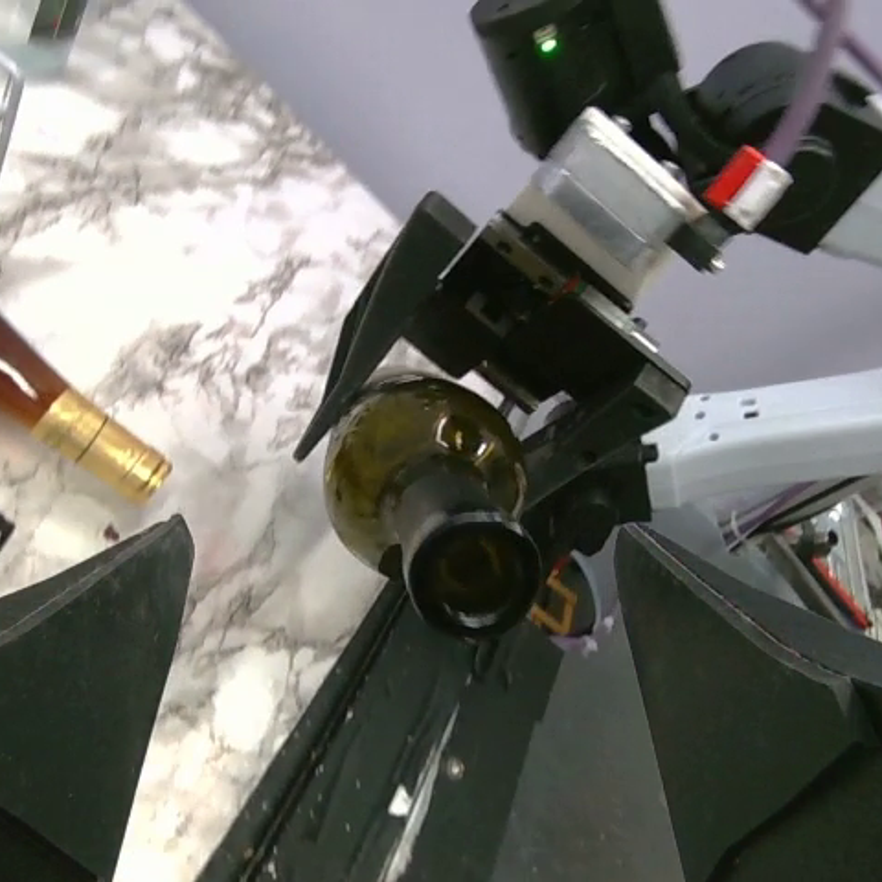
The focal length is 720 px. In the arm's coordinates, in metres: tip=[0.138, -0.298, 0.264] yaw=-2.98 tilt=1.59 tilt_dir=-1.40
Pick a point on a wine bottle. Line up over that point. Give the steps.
Wine bottle: pixel (425, 476)
Spot straight below the gripper: (70, 810)
Gap right in the picture: about 0.017 m
Gap up in the picture: about 0.036 m
Picture right, in the arm's axes = (cos(yaw), sin(yaw)) = (cos(-2.98), sin(-2.98)) = (-0.987, -0.161)
Picture up, in the arm's axes = (-sin(yaw), cos(yaw)) = (0.161, -0.987)
Move = gap right * picture right + gap up * picture up = 0.017 * (-0.987, -0.161) + 0.036 * (0.161, -0.987) = (-0.011, -0.038) m
Target = tip + move = (0.138, -0.298) + (-0.011, -0.038) = (0.127, -0.336) m
Length of the move = sqrt((-0.011)^2 + (-0.038)^2) = 0.040 m
Already lined up (within 0.02 m)? 0.040 >= 0.02, so no
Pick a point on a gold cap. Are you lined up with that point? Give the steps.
Gold cap: pixel (74, 427)
Spot straight below the gripper: (70, 810)
Gap right in the picture: about -0.060 m
Gap up in the picture: about 0.151 m
Picture right, in the arm's axes = (cos(yaw), sin(yaw)) = (cos(-2.98), sin(-2.98)) = (-0.987, -0.161)
Picture up, in the arm's axes = (-sin(yaw), cos(yaw)) = (0.161, -0.987)
Move = gap right * picture right + gap up * picture up = -0.060 * (-0.987, -0.161) + 0.151 * (0.161, -0.987) = (0.084, -0.139) m
Target = tip + move = (0.138, -0.298) + (0.084, -0.139) = (0.222, -0.437) m
Length of the move = sqrt(0.084^2 + (-0.139)^2) = 0.162 m
Lined up (within 0.02 m)? 0.162 >= 0.02, so no
